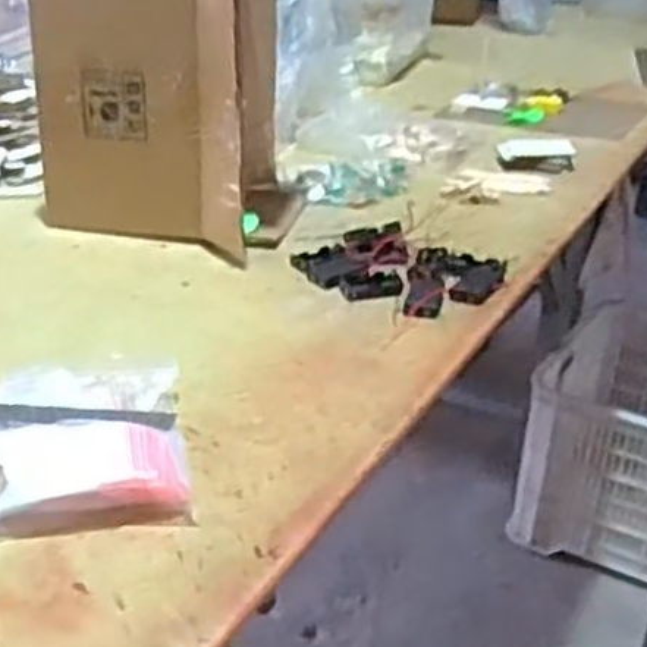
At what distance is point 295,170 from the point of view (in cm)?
135.9

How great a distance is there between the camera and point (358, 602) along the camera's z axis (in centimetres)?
174.3

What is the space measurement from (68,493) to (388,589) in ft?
3.69

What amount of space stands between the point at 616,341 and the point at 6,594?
1.65 m

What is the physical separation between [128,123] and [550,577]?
109.5cm

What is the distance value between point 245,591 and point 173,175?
0.61 metres

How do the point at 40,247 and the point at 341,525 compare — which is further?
the point at 341,525

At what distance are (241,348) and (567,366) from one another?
1.18 meters

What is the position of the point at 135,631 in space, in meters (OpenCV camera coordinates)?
(-0.113, 0.187, 0.608)

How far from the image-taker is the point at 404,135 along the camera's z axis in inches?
58.23

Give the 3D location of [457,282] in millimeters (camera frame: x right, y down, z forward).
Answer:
(132, -40, 1061)

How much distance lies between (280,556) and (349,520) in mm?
1315

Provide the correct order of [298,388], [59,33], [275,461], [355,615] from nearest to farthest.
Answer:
[275,461] < [298,388] < [59,33] < [355,615]

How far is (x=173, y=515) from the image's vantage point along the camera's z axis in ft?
2.34

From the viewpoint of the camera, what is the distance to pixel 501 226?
1.20 m

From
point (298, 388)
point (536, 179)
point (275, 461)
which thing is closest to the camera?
point (275, 461)

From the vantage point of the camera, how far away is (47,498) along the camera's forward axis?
0.69 m

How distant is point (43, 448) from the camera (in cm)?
73.2

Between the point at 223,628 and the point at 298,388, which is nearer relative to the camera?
the point at 223,628

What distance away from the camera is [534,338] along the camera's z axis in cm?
192.3

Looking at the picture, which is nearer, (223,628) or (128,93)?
(223,628)

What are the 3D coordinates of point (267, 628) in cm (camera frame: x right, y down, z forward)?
(-9.1, 50.3, 167.4)

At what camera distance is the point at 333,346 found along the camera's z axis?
947 millimetres
